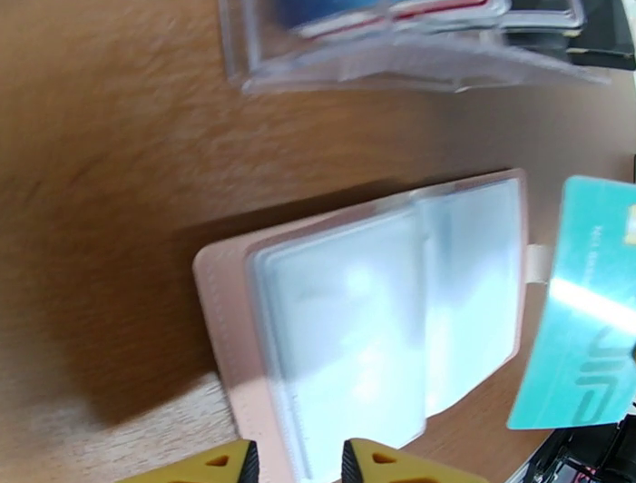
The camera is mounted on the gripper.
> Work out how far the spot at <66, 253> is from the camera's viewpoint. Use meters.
It's 0.080 m away.
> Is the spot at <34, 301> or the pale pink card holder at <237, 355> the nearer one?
The spot at <34, 301>, by the look of it.
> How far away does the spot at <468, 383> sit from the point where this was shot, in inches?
It's about 6.8 in away.
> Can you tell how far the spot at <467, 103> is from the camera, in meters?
The spot at <467, 103> sits about 0.144 m away.
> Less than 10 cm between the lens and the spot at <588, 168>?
nope
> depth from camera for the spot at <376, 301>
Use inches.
Looks like 4.9 in.
